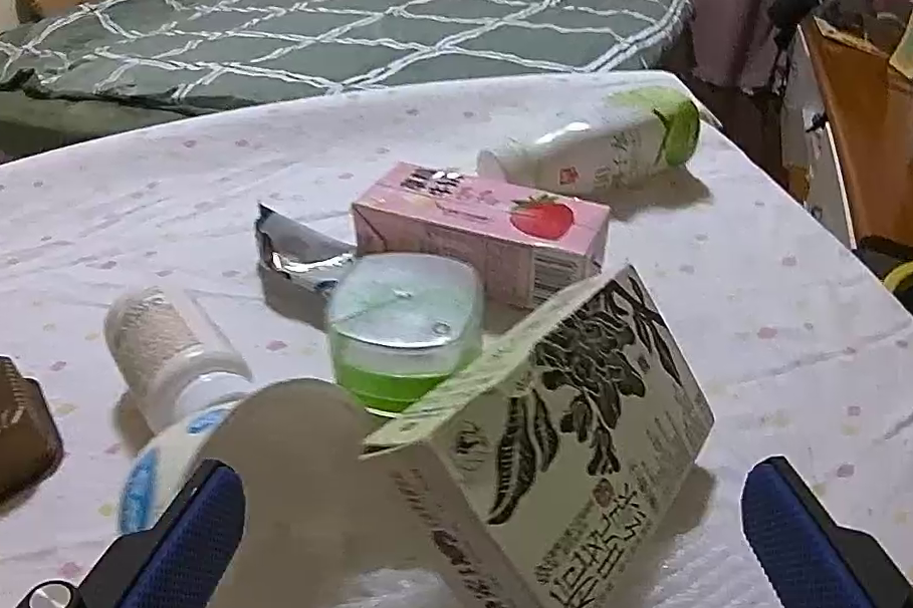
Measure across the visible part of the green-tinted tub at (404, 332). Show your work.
Real span ≈ 4.9 cm
Edge pixels: (326, 335), (482, 335)
Apparent span = 482 - 326 = 156 px
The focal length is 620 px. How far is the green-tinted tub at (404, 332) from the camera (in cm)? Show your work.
Depth = focal length × real span / apparent span = 620 × 4.9 / 156 = 19.5 cm
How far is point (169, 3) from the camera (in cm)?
177.1
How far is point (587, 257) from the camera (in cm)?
27.2
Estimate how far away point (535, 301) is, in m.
0.292
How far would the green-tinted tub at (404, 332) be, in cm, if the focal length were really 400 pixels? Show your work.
Depth = focal length × real span / apparent span = 400 × 4.9 / 156 = 12.6 cm
